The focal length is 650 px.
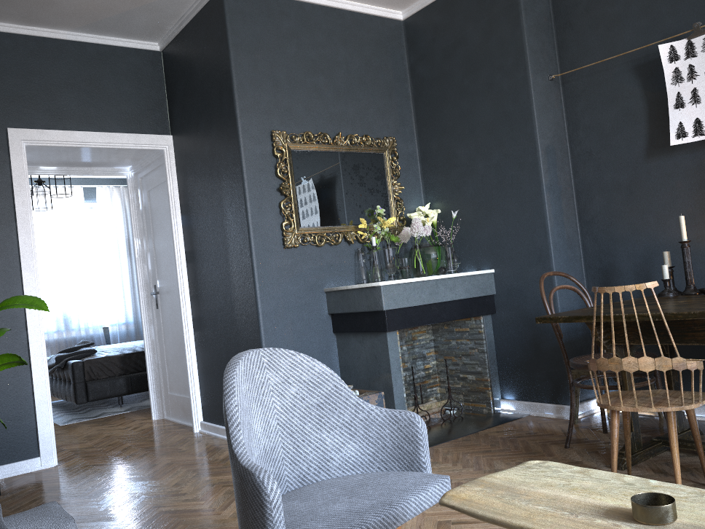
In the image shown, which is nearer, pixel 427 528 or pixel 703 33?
pixel 427 528

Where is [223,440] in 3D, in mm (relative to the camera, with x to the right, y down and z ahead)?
(-901, 1226, 4483)

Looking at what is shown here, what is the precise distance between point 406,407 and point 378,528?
2432mm

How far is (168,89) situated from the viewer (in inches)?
195

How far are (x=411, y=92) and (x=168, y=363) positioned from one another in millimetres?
3007

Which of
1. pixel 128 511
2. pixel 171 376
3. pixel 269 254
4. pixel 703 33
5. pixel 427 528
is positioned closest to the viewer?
pixel 427 528

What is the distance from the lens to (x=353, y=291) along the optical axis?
4.07 meters

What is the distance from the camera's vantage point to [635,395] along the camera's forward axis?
2481 mm

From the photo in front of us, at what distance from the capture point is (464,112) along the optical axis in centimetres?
454

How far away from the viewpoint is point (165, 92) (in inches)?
197

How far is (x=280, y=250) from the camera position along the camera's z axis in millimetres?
4164

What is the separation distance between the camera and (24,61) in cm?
444

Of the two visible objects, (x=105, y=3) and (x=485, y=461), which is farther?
(x=105, y=3)

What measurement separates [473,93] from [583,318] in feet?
7.20

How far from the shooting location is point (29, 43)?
14.7 ft

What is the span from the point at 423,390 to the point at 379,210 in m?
1.35

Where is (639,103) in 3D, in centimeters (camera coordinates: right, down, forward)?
(169, -95, 382)

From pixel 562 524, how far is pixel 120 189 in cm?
913

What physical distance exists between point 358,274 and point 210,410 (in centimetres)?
153

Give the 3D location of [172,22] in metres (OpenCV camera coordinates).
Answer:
(-1.29, -1.74, 4.66)

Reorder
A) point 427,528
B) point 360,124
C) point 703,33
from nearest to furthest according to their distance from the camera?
point 427,528 < point 703,33 < point 360,124

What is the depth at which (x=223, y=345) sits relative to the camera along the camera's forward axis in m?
4.49

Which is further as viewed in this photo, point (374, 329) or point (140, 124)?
point (140, 124)
